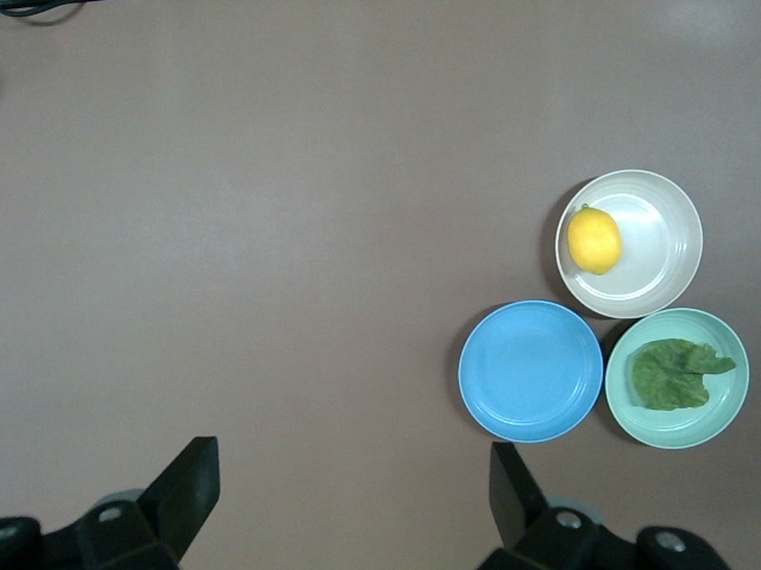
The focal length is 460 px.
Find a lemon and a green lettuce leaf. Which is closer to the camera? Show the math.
Lemon: at (596, 246), depth ≈ 56.9 cm
Green lettuce leaf: at (670, 367), depth ≈ 62.8 cm
Depths: 56.9 < 62.8
Answer: lemon
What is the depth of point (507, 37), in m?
0.610
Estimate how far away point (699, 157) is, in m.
0.623
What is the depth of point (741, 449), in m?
0.657
